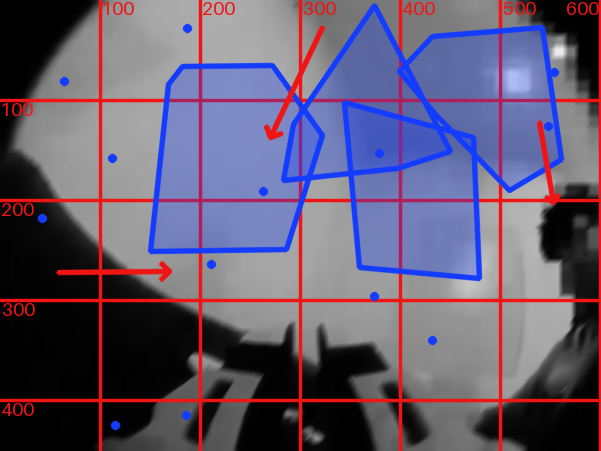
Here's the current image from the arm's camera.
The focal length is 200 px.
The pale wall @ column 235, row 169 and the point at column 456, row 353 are 43.5 in apart.
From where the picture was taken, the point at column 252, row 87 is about 23.6 in away.
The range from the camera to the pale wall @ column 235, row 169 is 24.6 in.
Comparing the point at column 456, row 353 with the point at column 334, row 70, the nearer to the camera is the point at column 456, row 353.
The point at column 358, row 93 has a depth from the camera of 45.7 in.
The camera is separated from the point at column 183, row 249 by 20.2 in.
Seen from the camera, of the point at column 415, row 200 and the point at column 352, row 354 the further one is the point at column 415, row 200.
